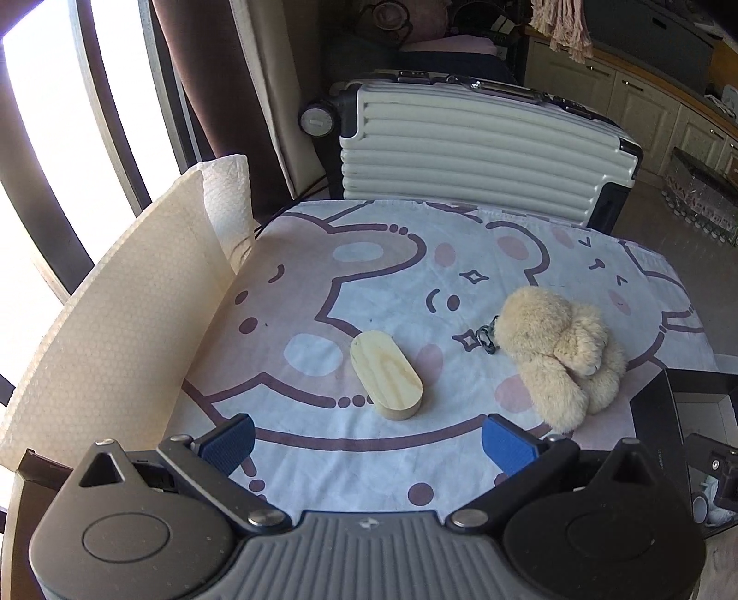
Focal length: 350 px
[request] Thinking about their actual sizes, which is smaller, the beige plush toy @ (x=567, y=357) or the oval wooden block @ (x=388, y=378)?
[reply] The oval wooden block.
[request] Is the beige plush toy @ (x=567, y=357) positioned nearer to the camera than the bear-print cloth @ (x=424, y=273), or farther away from it? Answer with closer or farther.
[reply] Closer.
[request] For the oval wooden block @ (x=388, y=378) to end up at the beige plush toy @ (x=567, y=357), does it shift right or left?
[reply] Right.
[request] With respect to the picture, does the white ribbed suitcase @ (x=416, y=138) head down or up to reach the beige plush toy @ (x=567, y=357)?
[reply] Down.
[request] Which way does the white ribbed suitcase @ (x=416, y=138) need to move relative to the camera to reach the beige plush toy @ (x=567, y=357), farther or closer?
[reply] Closer.
[request] Pretend the robot grabs the beige plush toy @ (x=567, y=357) and brings it to the bear-print cloth @ (x=424, y=273). Does the gripper carry it left or right in the frame?
[reply] Left.
[request] left or right: which way does the white ribbed suitcase @ (x=416, y=138) go to reach the beige plush toy @ (x=567, y=357)?
[reply] Right.
